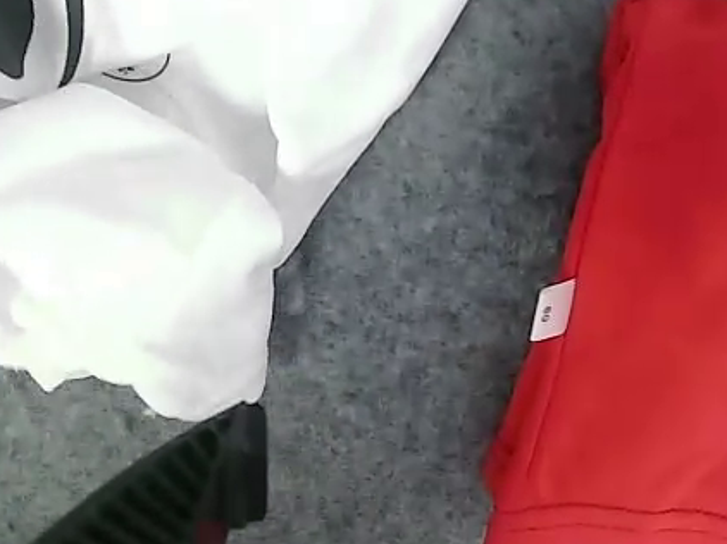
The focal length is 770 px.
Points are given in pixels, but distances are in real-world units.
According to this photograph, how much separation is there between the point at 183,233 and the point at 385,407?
10.3 centimetres

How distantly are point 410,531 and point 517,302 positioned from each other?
3.34 inches

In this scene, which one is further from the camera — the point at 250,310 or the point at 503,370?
the point at 503,370

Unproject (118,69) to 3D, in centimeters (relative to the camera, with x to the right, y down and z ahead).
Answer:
(-6.3, -5.2, 20.0)

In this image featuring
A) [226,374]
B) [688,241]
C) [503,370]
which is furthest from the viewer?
[503,370]

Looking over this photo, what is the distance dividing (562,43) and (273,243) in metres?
0.106

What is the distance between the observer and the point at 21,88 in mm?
164

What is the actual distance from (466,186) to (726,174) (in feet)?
0.221

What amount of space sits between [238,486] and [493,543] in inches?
5.56

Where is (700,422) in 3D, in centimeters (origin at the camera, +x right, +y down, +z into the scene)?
(9.8, 4.4, 23.2)

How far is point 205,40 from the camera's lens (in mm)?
197

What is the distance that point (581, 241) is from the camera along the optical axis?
0.209 metres

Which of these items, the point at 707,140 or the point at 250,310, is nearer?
the point at 250,310

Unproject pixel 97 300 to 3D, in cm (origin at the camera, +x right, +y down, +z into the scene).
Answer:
(-5.9, 0.6, 16.8)

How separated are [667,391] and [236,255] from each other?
0.134m

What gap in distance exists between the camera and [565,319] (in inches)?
8.35

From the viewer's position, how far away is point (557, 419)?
0.222 m

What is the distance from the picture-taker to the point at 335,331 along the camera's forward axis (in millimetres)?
235

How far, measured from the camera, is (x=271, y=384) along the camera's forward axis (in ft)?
0.778

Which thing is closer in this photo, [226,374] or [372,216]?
[226,374]

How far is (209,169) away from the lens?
16.8 centimetres

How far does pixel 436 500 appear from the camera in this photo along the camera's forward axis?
0.254 meters

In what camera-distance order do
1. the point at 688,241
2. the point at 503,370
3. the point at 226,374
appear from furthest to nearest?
1. the point at 503,370
2. the point at 688,241
3. the point at 226,374
